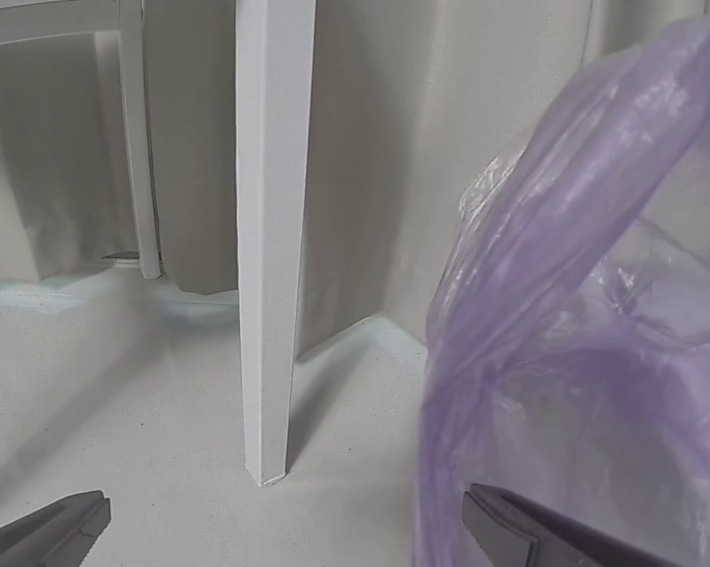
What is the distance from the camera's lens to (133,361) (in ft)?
1.18

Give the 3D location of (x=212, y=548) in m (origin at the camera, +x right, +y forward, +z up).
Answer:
(-0.097, 0.230, -0.194)

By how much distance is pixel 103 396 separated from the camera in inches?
12.47

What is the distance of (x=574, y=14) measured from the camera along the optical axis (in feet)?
0.88

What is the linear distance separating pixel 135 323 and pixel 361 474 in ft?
1.02

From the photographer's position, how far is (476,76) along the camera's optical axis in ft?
1.07

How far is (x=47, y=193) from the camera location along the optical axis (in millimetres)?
370

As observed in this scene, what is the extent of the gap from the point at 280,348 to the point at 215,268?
0.839 feet

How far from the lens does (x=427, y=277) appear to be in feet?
1.40

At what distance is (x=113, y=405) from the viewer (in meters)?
0.31

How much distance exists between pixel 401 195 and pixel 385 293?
0.12 meters

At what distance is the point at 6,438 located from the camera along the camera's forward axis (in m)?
0.25

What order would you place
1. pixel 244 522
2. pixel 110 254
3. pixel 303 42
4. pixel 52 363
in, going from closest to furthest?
pixel 303 42 → pixel 244 522 → pixel 52 363 → pixel 110 254

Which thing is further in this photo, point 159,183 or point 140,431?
point 159,183

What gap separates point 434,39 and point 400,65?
0.04 metres

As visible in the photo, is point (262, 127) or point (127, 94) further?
point (127, 94)

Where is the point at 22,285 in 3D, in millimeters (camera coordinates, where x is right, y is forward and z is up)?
(-468, 418, 3)

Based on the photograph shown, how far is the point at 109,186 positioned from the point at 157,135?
0.12 m

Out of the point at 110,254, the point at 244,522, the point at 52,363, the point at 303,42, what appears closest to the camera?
the point at 303,42

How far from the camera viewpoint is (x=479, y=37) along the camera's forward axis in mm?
311

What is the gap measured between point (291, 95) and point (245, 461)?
263mm

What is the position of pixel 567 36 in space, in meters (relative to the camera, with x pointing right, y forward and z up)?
(0.185, 0.278, 0.204)
